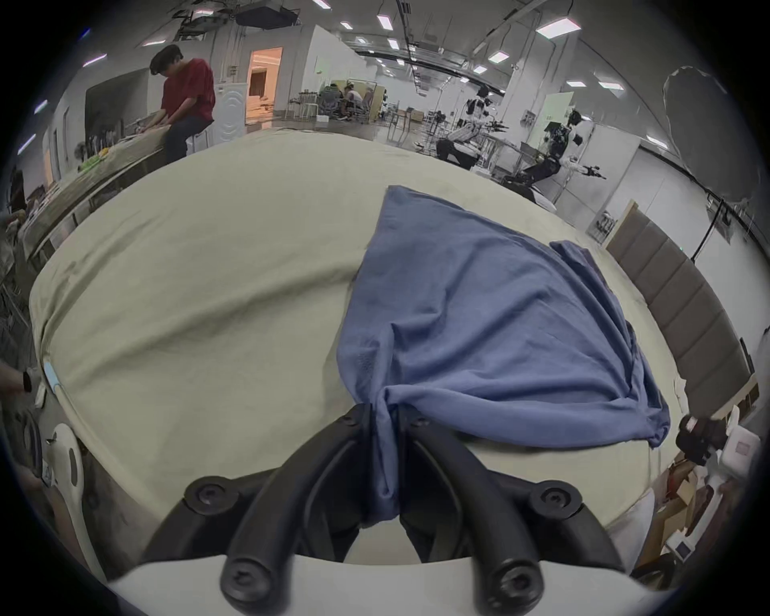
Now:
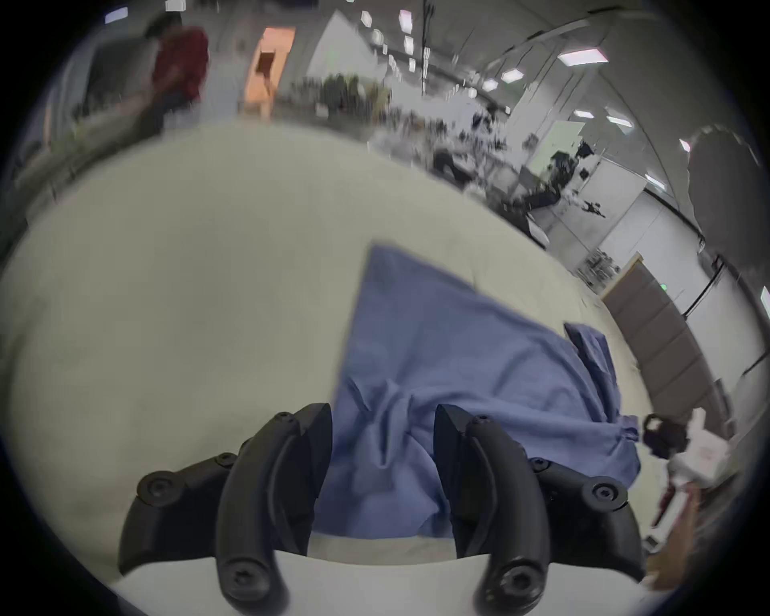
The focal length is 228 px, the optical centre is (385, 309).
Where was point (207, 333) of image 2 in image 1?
[302, 217]
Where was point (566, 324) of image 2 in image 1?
[551, 242]
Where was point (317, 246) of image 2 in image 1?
[357, 188]
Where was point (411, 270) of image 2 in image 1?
[418, 199]
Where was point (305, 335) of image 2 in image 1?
[360, 218]
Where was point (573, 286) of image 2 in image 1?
[569, 230]
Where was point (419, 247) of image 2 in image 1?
[423, 190]
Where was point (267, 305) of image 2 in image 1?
[335, 208]
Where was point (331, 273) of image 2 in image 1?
[369, 198]
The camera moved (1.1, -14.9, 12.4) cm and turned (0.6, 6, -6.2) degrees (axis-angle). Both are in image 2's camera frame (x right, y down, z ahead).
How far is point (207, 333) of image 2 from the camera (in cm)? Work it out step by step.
In image 1: (302, 217)
Lens distortion: too large to triangulate
Depth ≈ 13.8 cm
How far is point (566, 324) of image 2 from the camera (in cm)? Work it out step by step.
In image 1: (551, 242)
Lens distortion: too large to triangulate
Depth ≈ 39.2 cm
